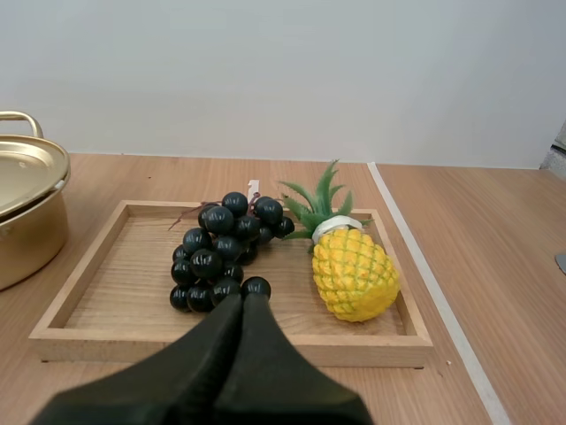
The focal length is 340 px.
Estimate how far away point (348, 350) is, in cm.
22.6
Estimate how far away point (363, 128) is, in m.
0.462
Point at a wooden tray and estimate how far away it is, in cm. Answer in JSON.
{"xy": [110, 313], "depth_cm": 25.0}
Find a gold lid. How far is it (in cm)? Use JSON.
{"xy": [34, 163], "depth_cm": 30.6}
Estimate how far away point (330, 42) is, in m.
0.398
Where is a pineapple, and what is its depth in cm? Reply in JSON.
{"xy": [355, 274], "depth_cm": 22.5}
